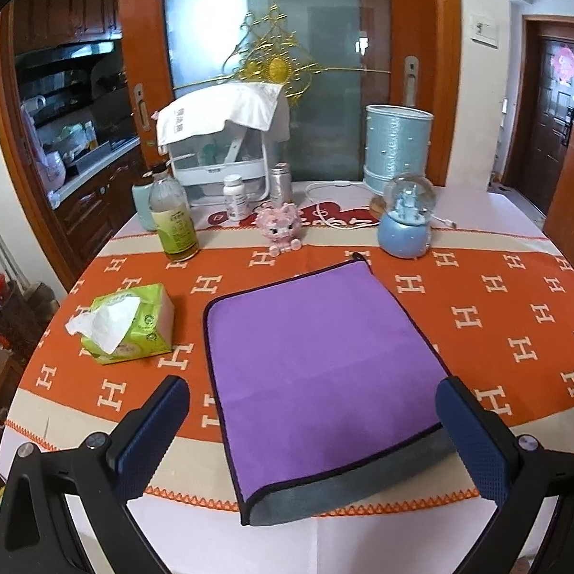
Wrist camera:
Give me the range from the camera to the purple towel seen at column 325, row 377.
35.4 centimetres
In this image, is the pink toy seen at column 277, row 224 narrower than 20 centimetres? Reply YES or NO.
YES
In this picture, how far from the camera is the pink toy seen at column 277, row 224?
51.2 centimetres
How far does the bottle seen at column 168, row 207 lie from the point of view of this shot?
46.3 centimetres
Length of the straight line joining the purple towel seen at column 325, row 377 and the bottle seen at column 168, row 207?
38.8 centimetres
